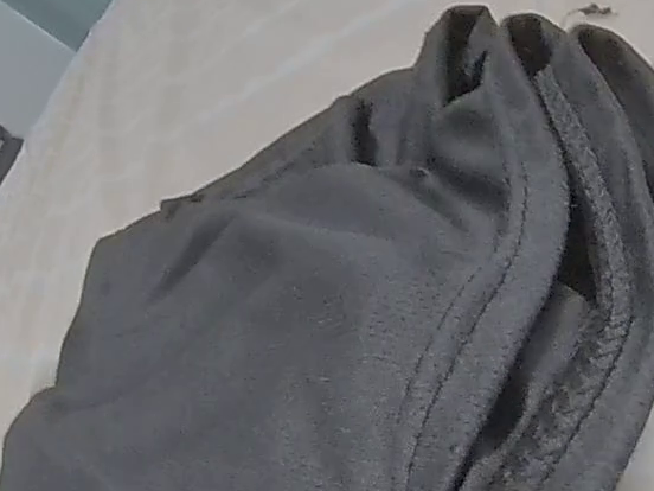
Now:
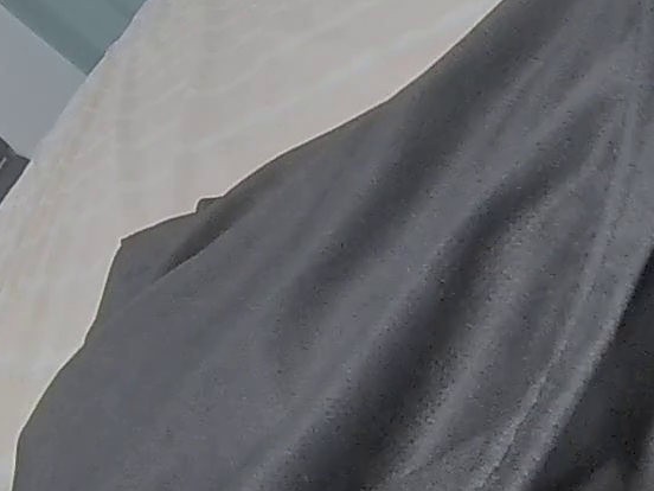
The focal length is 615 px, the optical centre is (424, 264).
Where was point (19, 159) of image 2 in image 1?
[14, 142]
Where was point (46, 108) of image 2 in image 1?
[38, 91]
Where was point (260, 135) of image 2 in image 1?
[223, 126]
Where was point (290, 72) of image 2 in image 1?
[252, 59]
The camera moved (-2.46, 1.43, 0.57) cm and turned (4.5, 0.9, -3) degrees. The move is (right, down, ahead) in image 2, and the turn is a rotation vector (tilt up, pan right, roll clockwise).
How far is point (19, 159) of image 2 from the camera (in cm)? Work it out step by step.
Same point in image 1: (14, 142)
Lens distortion: too large to triangulate
Depth ~ 211.7 cm
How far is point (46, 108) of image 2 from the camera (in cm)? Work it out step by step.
Same point in image 1: (38, 91)
Lens distortion: too large to triangulate
Depth ~ 221.7 cm
